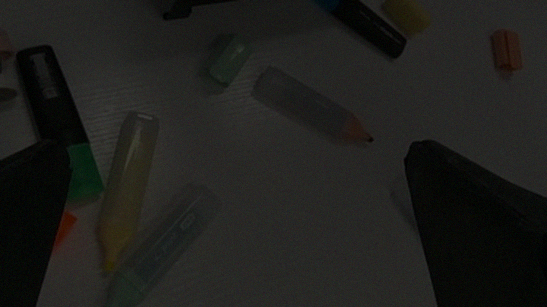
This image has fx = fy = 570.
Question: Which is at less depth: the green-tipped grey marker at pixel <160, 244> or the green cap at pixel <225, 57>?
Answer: The green-tipped grey marker

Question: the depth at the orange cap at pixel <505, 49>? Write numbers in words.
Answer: Fifty-five centimetres

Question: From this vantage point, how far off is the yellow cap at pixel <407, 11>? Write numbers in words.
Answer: Fifty-one centimetres

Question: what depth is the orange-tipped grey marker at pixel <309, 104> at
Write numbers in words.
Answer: Forty-four centimetres

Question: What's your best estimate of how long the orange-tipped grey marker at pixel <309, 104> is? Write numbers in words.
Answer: Ten centimetres

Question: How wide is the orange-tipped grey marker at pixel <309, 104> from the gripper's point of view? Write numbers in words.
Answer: Three centimetres

